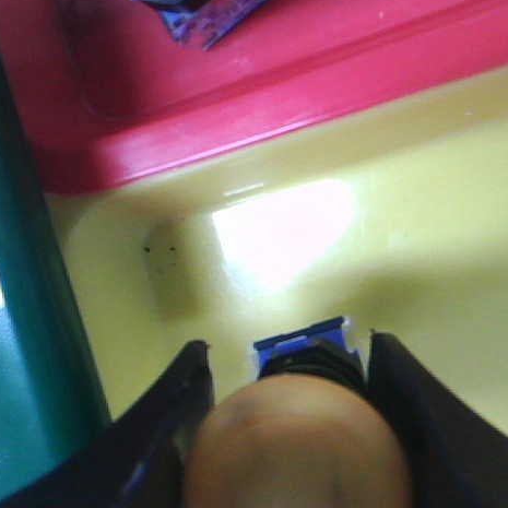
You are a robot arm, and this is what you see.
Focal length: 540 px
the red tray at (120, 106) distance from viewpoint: 18.2 cm.
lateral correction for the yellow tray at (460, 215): Right.
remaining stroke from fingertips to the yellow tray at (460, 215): 6.1 cm.
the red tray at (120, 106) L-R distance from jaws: Left: 5.9 cm.
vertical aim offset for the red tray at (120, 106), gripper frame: Up: 4.7 cm.
